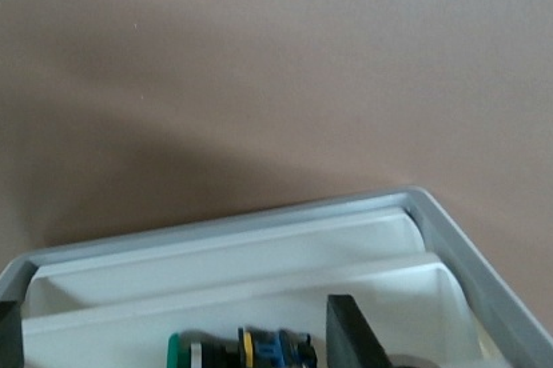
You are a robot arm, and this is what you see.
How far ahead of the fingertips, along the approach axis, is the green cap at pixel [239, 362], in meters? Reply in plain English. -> The along-axis distance from the fingertips to the green cap at pixel [239, 362] works out to 0.087 m.
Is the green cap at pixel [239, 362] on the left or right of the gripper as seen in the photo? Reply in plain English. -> Measured against the claw, the green cap at pixel [239, 362] lies right.
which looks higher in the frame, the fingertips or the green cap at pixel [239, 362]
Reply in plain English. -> The fingertips are higher in the frame.
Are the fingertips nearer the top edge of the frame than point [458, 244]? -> No.
